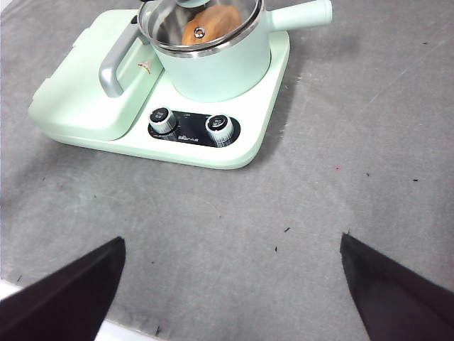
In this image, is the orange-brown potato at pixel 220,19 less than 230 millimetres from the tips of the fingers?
no
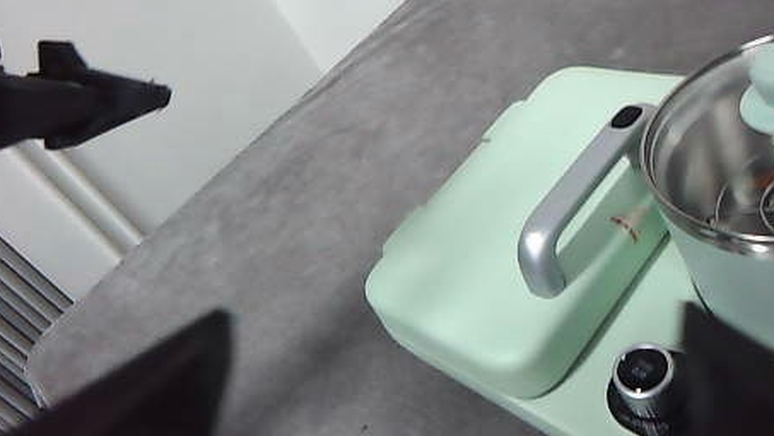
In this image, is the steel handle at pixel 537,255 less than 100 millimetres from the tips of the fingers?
no
